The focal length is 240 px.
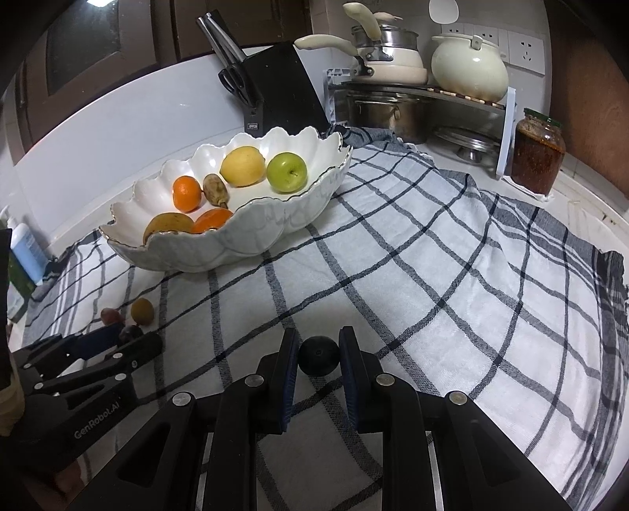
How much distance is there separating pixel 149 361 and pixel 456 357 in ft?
0.707

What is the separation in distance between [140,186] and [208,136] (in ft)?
0.739

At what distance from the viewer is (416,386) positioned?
0.397 feet

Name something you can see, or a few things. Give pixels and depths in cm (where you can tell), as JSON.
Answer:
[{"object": "black knife block", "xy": [283, 90], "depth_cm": 33.9}, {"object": "dark round fruit", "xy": [319, 356], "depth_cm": 11.2}, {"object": "checked cloth", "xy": [433, 275], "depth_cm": 18.0}, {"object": "blue bottle", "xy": [26, 252]}, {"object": "glass jar", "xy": [537, 153]}, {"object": "cream kettle", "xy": [468, 69]}]

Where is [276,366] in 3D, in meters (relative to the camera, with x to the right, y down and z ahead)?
(-0.015, 0.036, 0.085)

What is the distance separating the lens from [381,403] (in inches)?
2.65

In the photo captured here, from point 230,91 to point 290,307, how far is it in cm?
42.6

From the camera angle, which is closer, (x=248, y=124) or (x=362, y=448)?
(x=362, y=448)

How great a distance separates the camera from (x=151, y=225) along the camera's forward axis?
18.5 centimetres

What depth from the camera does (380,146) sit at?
0.395 metres

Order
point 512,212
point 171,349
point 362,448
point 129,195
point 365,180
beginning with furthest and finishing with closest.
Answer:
point 129,195, point 365,180, point 512,212, point 171,349, point 362,448

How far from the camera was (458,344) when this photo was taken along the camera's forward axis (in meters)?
0.135

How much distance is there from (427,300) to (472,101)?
13.97 inches

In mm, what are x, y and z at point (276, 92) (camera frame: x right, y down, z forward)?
(-71, -308, 335)

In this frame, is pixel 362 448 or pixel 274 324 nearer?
pixel 362 448

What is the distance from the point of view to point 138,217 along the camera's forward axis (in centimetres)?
23.9

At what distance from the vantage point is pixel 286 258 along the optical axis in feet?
0.688

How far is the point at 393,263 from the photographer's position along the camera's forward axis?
19.4cm
